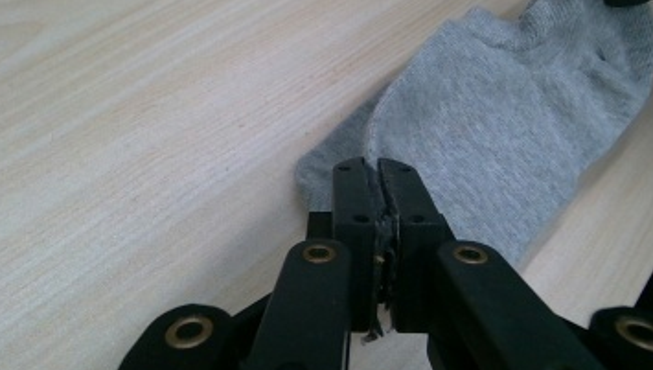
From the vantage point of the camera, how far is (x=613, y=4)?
0.143m

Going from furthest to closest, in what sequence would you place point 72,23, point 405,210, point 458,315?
point 72,23, point 405,210, point 458,315

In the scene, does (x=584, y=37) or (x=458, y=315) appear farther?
(x=584, y=37)

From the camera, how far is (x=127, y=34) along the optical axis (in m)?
0.166

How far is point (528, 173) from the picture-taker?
0.142 meters

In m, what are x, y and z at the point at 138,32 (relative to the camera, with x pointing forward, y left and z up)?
(0.167, 0.079, 0.064)

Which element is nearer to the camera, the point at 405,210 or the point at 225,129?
the point at 405,210

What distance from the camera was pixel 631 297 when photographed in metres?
0.151

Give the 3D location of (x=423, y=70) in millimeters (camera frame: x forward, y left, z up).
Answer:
(130, -32, 38)

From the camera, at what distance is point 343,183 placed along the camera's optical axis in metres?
0.093

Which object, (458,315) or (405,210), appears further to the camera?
(405,210)

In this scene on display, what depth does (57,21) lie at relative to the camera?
16.4cm

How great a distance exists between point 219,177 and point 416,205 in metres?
0.086

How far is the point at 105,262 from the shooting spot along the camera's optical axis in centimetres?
12.9

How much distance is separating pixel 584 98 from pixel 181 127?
0.164 metres

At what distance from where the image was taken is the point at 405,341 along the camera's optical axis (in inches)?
5.16

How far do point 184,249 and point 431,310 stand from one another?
8.9 centimetres

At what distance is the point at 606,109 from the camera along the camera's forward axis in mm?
165

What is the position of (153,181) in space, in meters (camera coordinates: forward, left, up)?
(0.142, 0.061, 0.001)

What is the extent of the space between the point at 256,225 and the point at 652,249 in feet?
0.530

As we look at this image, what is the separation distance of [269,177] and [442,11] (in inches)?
5.10

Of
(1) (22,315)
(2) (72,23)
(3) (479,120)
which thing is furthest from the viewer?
(2) (72,23)

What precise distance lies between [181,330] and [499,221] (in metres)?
0.107
